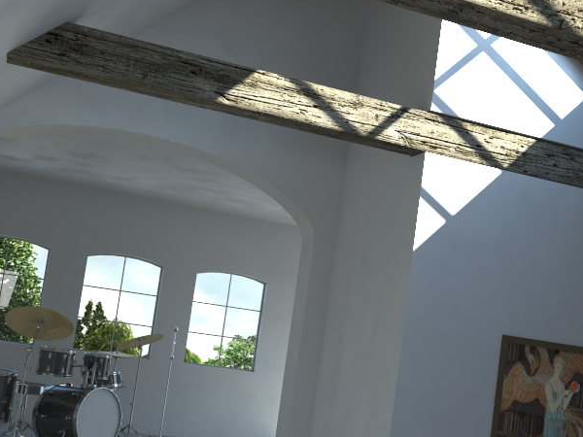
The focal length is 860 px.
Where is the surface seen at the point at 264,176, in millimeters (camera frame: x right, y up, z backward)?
(-186, 295, -6111)

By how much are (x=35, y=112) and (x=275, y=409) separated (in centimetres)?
664

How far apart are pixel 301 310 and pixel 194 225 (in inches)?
205

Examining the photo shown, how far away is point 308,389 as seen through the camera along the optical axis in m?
6.07

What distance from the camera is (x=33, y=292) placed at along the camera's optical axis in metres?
10.6

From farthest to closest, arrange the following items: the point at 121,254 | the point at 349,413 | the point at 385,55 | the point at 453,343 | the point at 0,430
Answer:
1. the point at 121,254
2. the point at 0,430
3. the point at 385,55
4. the point at 349,413
5. the point at 453,343

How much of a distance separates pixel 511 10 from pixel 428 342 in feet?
7.98

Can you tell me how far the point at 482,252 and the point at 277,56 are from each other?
6.97ft

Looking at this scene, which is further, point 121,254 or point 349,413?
point 121,254

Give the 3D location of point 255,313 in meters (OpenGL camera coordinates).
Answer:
(-0.48, -1.26, -11.44)

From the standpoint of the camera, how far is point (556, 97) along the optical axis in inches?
214

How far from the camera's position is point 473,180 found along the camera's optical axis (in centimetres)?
520

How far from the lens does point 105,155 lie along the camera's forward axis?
8.62m

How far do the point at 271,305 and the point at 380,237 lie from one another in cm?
607

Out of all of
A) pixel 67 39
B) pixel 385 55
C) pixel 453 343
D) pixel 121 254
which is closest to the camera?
pixel 67 39

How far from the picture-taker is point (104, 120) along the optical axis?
19.0 feet

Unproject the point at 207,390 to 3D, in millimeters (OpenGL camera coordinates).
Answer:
(-1082, -2220, -11032)

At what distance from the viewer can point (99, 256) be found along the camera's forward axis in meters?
10.9

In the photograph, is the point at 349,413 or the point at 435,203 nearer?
the point at 435,203

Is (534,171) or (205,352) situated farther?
(205,352)

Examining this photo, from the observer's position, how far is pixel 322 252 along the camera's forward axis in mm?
6198

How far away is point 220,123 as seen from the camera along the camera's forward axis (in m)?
6.04

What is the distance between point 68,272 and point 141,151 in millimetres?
3107
